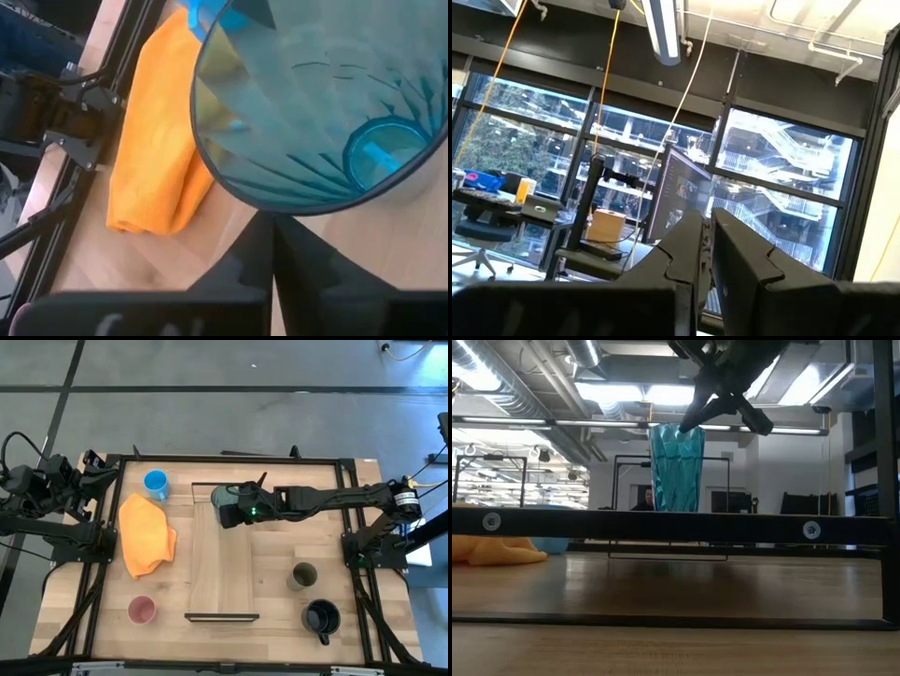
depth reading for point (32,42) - 4.9 feet
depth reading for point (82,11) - 7.2 feet
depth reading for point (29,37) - 4.8 feet
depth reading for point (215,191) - 1.2 feet
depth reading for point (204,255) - 1.2 feet
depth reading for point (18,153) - 5.4 feet
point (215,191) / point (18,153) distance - 5.4 feet
